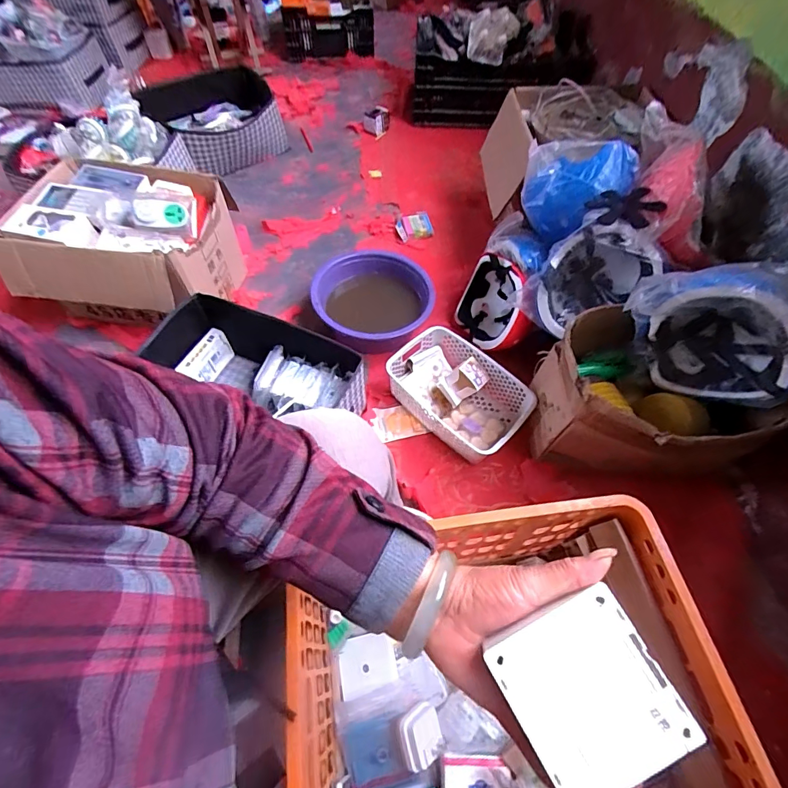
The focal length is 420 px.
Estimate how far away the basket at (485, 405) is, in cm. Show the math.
Edge pixels: (399, 349), (511, 437)
Physical span ≈ 31.8 cm
Span in pixels = √((511 - 399)² + (437 - 349)²) = 142 px
Distance = focal length · physical span / span in pixels = 420 · 31.8 / 142 = 94.1 cm
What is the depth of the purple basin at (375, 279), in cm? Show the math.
Edge pixels: (309, 300), (435, 300)
Physical span ≈ 31.9 cm
Span in pixels = 435 - 309 = 126 px
Distance = focal length · physical span / span in pixels = 420 · 31.9 / 126 = 106.3 cm
